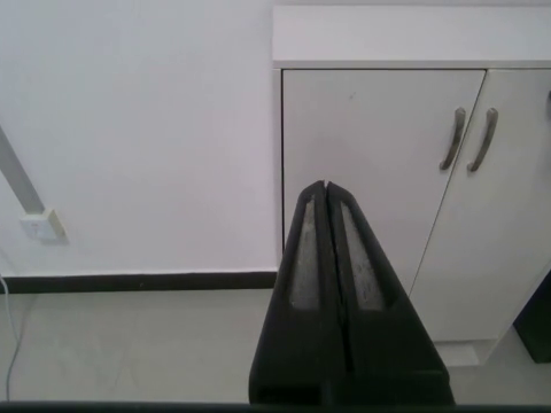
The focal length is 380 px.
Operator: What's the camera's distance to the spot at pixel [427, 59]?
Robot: 0.395 m
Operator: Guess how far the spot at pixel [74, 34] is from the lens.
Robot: 0.633 m
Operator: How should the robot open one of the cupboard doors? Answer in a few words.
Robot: Grip the handle and pull gently.
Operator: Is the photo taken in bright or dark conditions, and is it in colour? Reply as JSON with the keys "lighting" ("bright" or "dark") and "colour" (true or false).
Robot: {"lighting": "bright", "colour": true}
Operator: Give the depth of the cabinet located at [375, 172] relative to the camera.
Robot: 0.489 m
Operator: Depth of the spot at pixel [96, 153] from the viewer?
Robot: 0.777 m
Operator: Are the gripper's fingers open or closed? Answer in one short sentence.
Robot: The gripper is closed, with its two fingertips together.
